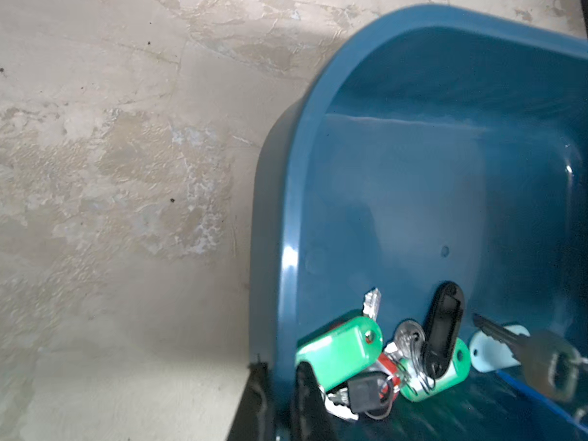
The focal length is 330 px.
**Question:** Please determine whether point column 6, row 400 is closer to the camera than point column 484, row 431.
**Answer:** Yes

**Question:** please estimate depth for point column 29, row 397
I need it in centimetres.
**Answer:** 14.1

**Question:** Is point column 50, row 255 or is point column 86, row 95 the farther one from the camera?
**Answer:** point column 86, row 95

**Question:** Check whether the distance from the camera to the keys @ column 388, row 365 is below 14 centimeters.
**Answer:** No

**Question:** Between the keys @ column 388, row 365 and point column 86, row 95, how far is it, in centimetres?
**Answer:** 21.7

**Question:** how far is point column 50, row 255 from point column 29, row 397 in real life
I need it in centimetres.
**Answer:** 5.7

